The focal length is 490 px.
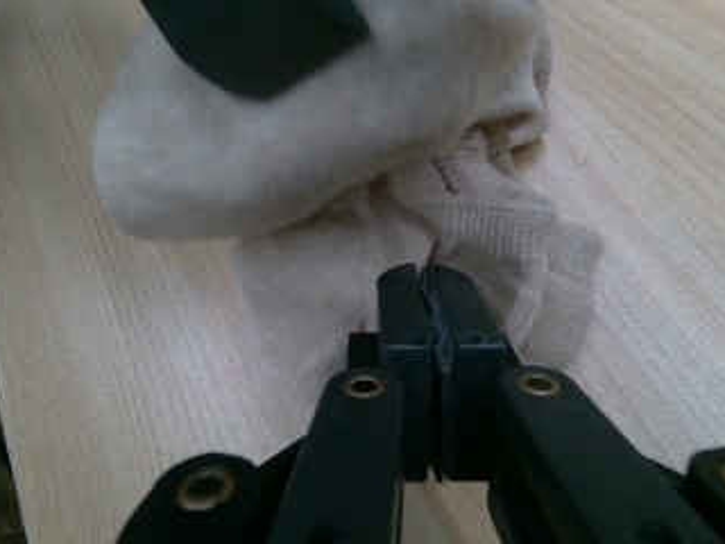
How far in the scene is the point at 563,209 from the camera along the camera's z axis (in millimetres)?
121

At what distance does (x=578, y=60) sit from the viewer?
5.45 inches

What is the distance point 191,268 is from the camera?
0.133 meters

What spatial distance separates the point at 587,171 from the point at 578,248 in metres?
0.024

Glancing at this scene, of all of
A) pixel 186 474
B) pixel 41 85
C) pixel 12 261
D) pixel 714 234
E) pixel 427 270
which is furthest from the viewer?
pixel 41 85

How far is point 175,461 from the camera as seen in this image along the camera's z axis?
4.47 inches

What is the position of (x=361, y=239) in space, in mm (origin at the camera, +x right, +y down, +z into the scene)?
(0, -7, 106)

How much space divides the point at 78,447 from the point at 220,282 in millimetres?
51

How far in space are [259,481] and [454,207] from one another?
6.5 centimetres

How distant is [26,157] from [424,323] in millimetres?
151

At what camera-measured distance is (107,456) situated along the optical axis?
0.117 metres

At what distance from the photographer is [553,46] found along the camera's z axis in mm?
142

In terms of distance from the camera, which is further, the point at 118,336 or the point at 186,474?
the point at 118,336

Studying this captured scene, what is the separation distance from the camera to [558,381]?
61 mm

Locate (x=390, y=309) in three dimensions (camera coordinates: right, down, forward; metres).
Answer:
(0.005, 0.006, 0.079)

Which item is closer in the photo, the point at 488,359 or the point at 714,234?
the point at 488,359

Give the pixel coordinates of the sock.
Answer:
(331, 148)

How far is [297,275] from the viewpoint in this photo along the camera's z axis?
10.6 cm
